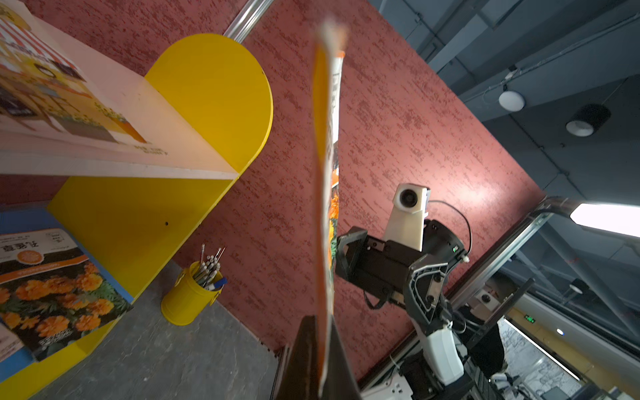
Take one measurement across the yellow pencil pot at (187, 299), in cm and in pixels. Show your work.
Physical size ≈ 9.0 cm
Opposite edges: (176, 283), (200, 311)
Size in the image = sqrt((200 - 176)^2 + (311 - 283)^2) = 37 px
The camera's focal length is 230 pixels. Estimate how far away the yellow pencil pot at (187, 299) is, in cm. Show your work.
Depth = focal length * physical size / size in the image = 230 * 9.0 / 37 = 55.9 cm
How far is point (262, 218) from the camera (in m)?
0.731
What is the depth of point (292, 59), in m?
0.677
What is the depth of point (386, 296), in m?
0.262
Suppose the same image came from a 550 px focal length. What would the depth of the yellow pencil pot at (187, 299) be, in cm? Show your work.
Depth = focal length * physical size / size in the image = 550 * 9.0 / 37 = 133.8 cm
